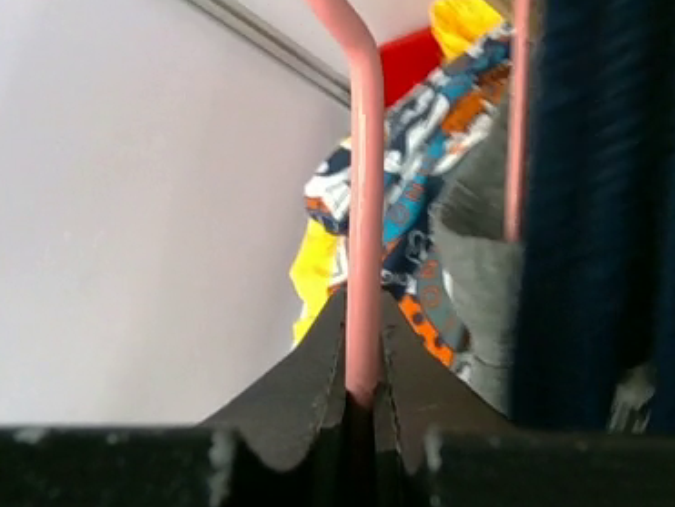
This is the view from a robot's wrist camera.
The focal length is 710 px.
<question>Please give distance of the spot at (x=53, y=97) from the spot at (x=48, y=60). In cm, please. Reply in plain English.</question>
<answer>Straight line: 4.2 cm.</answer>
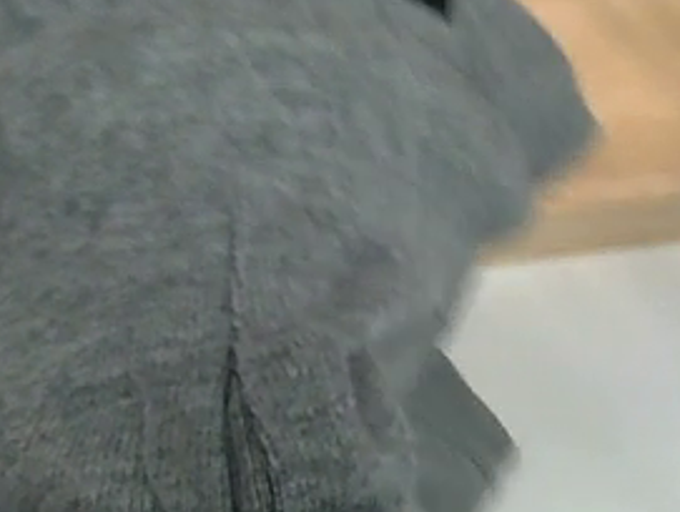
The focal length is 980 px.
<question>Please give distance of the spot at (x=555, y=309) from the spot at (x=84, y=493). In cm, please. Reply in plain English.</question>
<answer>Straight line: 47.3 cm.</answer>
